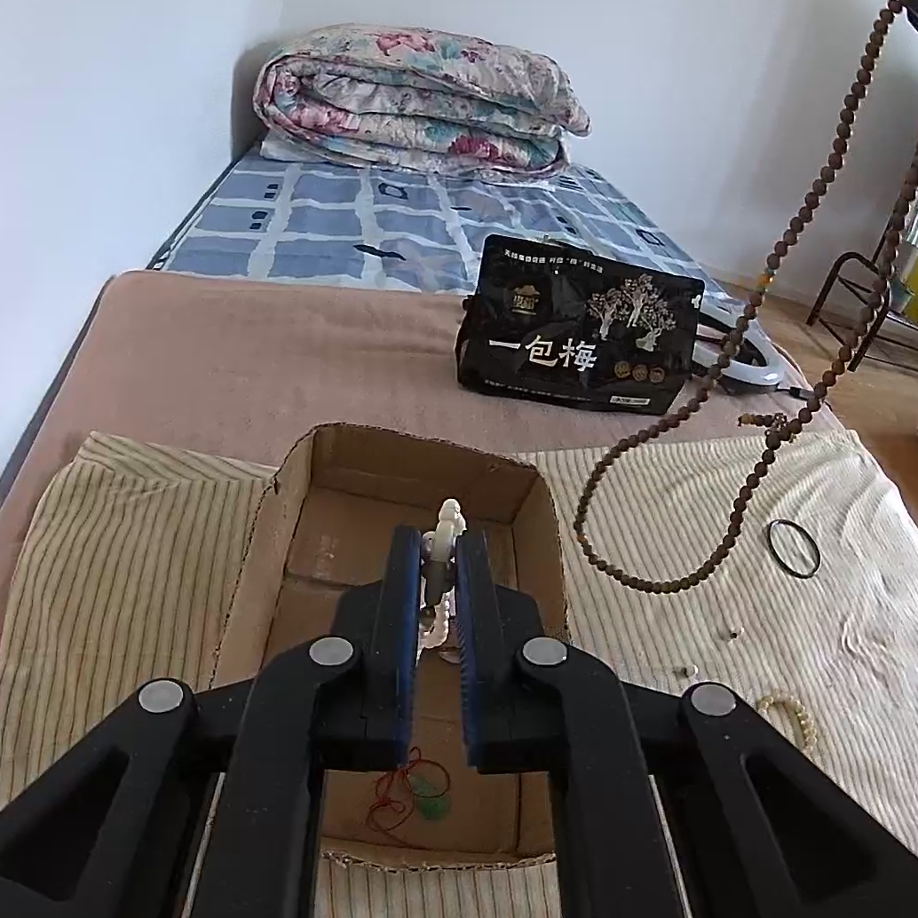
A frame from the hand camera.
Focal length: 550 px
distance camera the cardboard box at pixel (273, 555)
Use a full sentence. In this image, the depth of the cardboard box at pixel (273, 555) is roughly 30.9 centimeters.
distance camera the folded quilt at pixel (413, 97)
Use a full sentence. In this image, the depth of the folded quilt at pixel (413, 97) is roughly 102.8 centimeters.
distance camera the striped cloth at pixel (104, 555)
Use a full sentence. In this image, the depth of the striped cloth at pixel (104, 555) is roughly 30.4 centimeters.
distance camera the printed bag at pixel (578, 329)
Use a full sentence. In this image, the depth of the printed bag at pixel (578, 329) is roughly 51.0 centimeters.
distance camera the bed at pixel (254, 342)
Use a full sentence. In this image, the depth of the bed at pixel (254, 342) is roughly 52.2 centimeters.
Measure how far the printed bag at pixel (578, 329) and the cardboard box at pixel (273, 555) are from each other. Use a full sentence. distance from the printed bag at pixel (578, 329) to the cardboard box at pixel (273, 555) is roughly 34.9 centimeters
